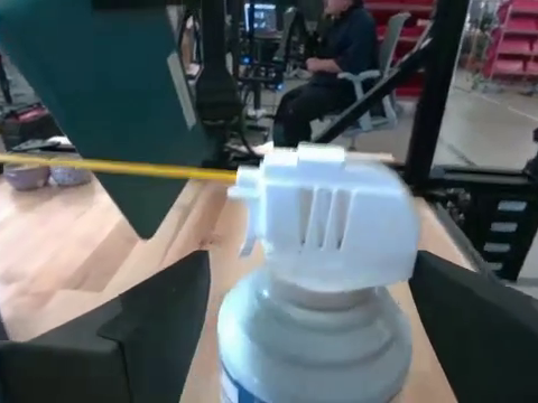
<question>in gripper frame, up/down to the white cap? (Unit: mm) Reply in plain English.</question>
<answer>The vertical component of the white cap's offset from the gripper axis, in the wrist image, is 17 mm up.</answer>
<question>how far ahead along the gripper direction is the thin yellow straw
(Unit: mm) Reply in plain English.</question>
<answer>Looking down the gripper's axis, the fingertips are behind the thin yellow straw by 115 mm.</answer>
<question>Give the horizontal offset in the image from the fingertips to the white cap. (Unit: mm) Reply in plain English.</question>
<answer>The horizontal offset in the image from the tool tip to the white cap is 6 mm right.</answer>
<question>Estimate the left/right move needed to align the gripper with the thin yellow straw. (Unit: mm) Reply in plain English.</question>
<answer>The horizontal offset in the image from the tool tip to the thin yellow straw is 116 mm left.</answer>
